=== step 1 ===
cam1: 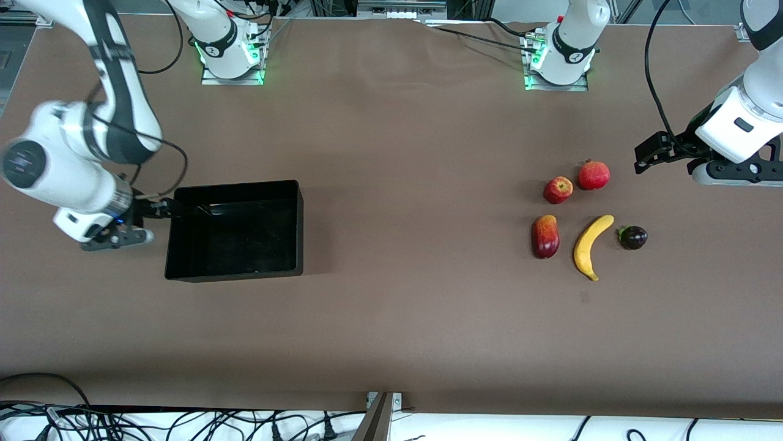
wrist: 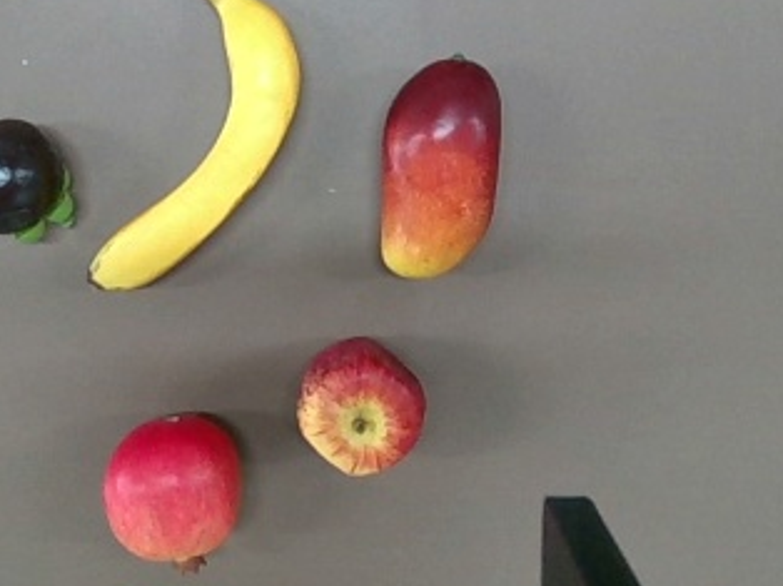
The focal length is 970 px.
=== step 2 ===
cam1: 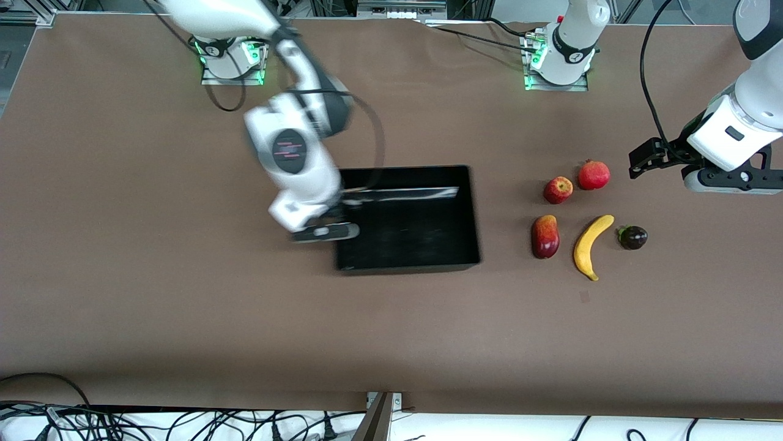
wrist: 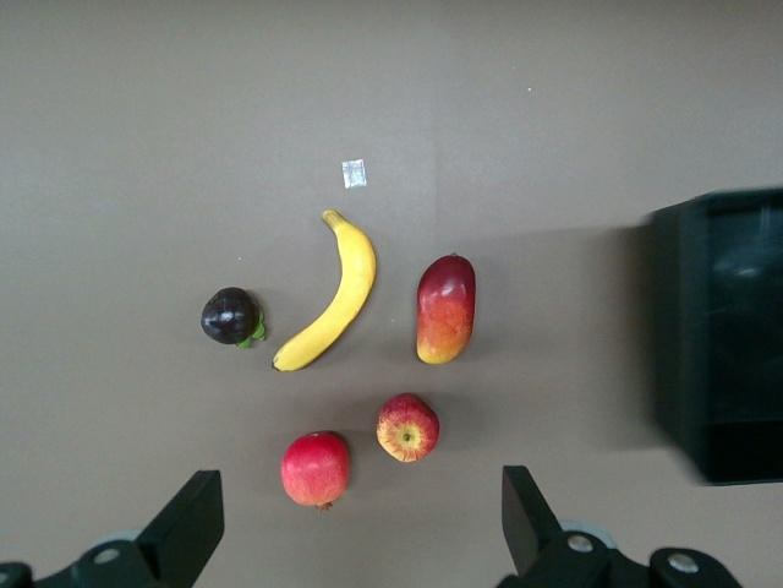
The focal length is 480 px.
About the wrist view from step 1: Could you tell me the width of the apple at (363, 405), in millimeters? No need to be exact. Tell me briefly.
The true width of the apple at (363, 405) is 72 mm.
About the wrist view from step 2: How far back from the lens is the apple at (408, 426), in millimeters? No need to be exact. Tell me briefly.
Relative to the camera, the apple at (408, 426) sits at a depth of 510 mm.
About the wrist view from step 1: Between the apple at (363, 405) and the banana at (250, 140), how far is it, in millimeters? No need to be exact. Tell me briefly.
Going straight from the banana at (250, 140) to the apple at (363, 405) covers 153 mm.
